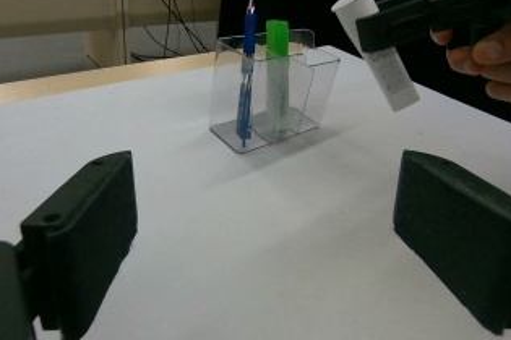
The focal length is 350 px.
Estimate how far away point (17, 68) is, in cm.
195.6
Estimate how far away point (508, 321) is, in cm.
6.9
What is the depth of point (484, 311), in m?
0.073
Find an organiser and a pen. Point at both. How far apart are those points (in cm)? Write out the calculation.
Organiser: pixel (292, 78), depth ≈ 34.2 cm
Pen: pixel (252, 18), depth ≈ 28.7 cm
Gap in the image plane ≈ 5.7 cm
Depth gap = 34.2 - 28.7 = 5.5 cm
Distance = sqrt(gap in the image plane^2 + depth gap^2) = sqrt(5.7^2 + 5.5^2) = 7.9 cm
